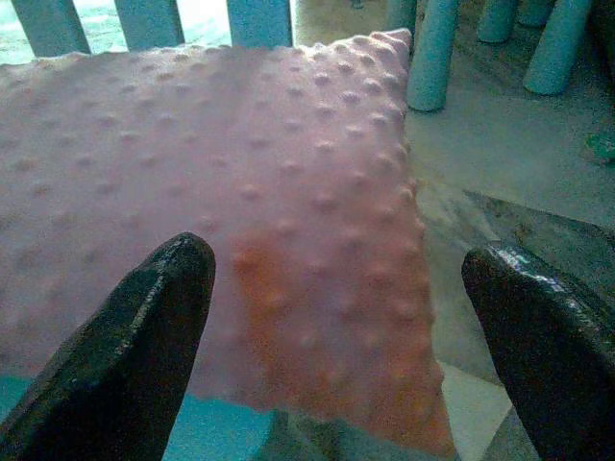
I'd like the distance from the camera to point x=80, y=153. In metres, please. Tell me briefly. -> Point x=80, y=153 appears at a camera distance of 0.156 m.
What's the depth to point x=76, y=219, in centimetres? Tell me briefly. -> In camera coordinates, point x=76, y=219 has a depth of 13.9 cm.
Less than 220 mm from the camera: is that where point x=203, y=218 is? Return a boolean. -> true
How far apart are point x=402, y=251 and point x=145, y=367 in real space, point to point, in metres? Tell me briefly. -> The 3D distance between point x=402, y=251 and point x=145, y=367 comes to 0.105 m.
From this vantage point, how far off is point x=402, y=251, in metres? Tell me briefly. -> The distance from the camera to point x=402, y=251 is 0.147 m.
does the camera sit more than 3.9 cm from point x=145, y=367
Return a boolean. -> true
